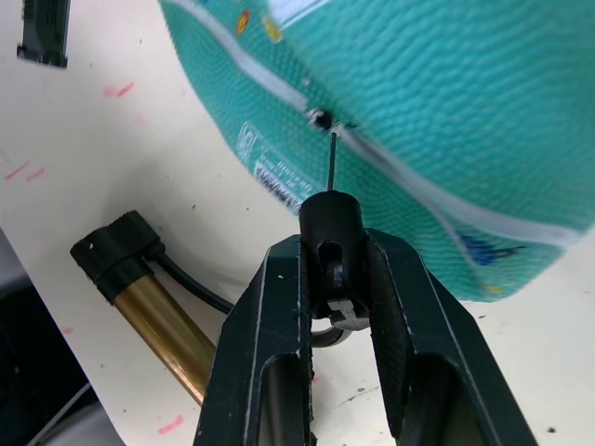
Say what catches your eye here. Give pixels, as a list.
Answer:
- needle (331, 165)

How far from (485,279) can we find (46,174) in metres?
0.278

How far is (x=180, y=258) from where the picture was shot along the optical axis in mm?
236

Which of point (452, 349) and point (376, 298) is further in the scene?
point (376, 298)

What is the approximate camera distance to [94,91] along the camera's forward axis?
0.800 feet

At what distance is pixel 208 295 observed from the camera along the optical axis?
0.223 m

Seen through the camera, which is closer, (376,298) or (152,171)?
(376,298)

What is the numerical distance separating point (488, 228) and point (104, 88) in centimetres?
25.1

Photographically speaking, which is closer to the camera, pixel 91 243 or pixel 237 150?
pixel 237 150

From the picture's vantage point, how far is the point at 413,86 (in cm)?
7.0

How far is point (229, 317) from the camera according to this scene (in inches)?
2.71

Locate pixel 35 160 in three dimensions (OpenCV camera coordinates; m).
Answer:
(-0.184, -0.041, 0.254)

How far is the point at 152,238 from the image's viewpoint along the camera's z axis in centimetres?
22.8

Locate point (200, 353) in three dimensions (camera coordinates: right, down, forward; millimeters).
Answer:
(-56, 78, 210)

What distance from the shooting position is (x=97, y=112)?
244mm

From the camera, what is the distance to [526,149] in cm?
7.3

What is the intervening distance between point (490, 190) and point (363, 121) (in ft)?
0.103

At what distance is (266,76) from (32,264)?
0.233 metres
